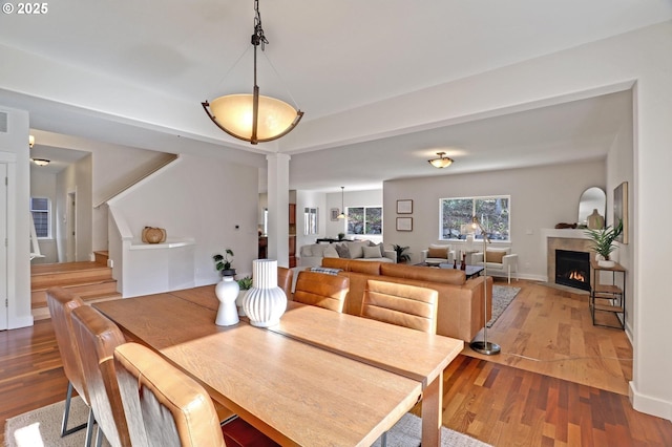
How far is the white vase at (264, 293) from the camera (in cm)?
174.4
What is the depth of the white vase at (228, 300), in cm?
180.1
